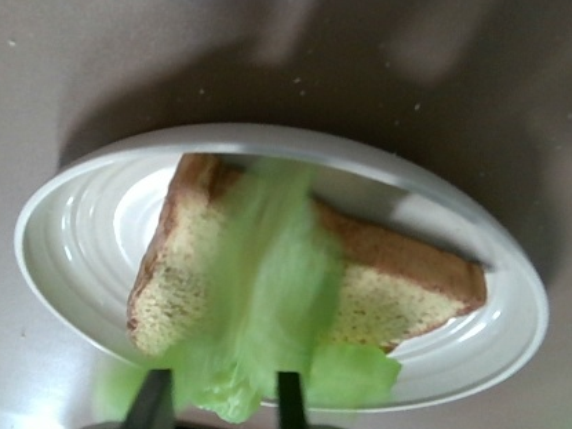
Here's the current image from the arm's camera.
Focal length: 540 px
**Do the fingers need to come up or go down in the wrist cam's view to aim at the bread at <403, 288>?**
up

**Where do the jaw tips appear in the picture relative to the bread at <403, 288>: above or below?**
below

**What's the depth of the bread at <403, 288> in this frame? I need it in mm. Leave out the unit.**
184

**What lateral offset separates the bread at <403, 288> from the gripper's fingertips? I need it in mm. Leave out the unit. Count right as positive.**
+60

